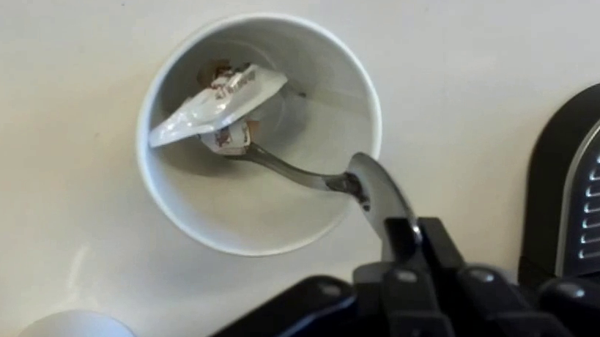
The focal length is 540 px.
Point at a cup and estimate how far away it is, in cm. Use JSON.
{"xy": [241, 209], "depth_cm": 22.6}
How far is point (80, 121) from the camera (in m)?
0.278
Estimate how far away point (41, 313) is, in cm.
30.6
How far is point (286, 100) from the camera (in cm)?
25.5
